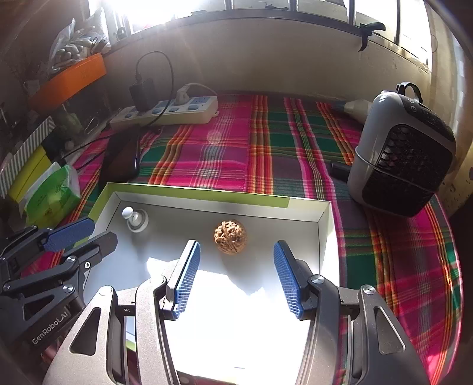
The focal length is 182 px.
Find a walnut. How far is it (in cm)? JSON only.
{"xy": [231, 236], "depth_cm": 14.1}
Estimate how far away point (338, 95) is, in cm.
33.6
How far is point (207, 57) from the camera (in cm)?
32.5
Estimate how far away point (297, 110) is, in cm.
31.6
